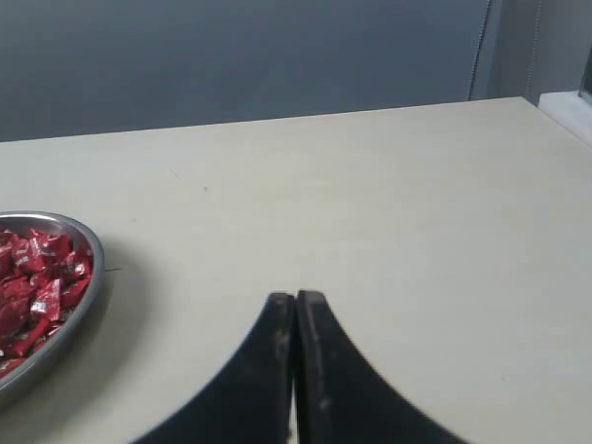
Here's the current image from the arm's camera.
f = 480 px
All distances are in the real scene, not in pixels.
Please give distance of the point at [444, 38] from the point at [480, 230]. -> about 0.603 meters
Is the camera more than 0.52 meters away from the steel bowl seen at [93, 277]? Reply YES or NO. -> NO
Please determine whether the point at [528, 259] is closer to the camera than the point at [124, 88]. Reply YES or NO. -> YES
Camera distance of the point at [510, 337]? -> about 0.343 meters
Is the point at [480, 230] nearer to the camera than the point at [444, 38], or the other way round? -> the point at [480, 230]
